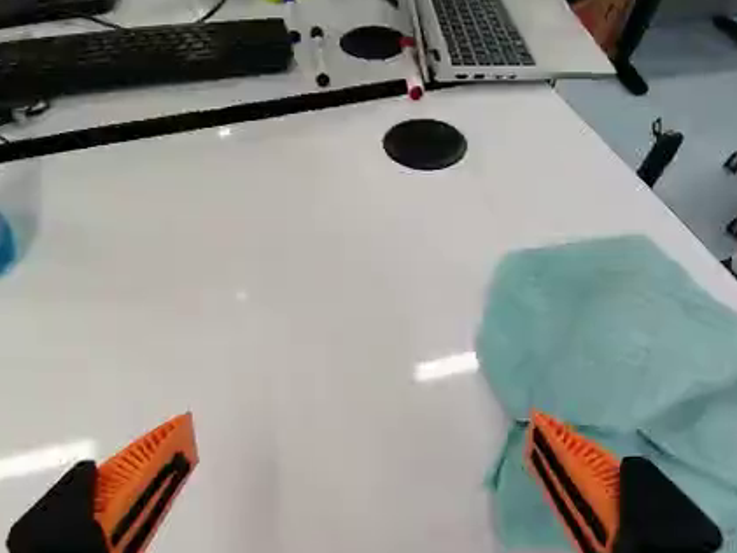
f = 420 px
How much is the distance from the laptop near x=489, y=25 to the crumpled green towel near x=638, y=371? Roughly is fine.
The laptop near x=489, y=25 and the crumpled green towel near x=638, y=371 are 21 inches apart.
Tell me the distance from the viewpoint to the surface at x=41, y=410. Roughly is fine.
Measured from the camera, the surface at x=41, y=410 is 11 inches away.
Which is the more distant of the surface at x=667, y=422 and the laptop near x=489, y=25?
Out of the surface at x=667, y=422 and the laptop near x=489, y=25, the one further from the camera is the laptop near x=489, y=25.
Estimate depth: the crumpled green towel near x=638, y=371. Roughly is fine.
The camera is separated from the crumpled green towel near x=638, y=371 by 10 inches.
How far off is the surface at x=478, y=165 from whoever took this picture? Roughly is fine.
Seen from the camera, the surface at x=478, y=165 lies at a depth of 18 inches.
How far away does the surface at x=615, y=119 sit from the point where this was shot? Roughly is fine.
The surface at x=615, y=119 sits 78 inches from the camera.
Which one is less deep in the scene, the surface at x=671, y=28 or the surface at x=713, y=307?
Of the two, the surface at x=671, y=28 and the surface at x=713, y=307, the one nearest the camera is the surface at x=713, y=307.
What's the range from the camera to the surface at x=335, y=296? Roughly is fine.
The surface at x=335, y=296 sits 14 inches from the camera.
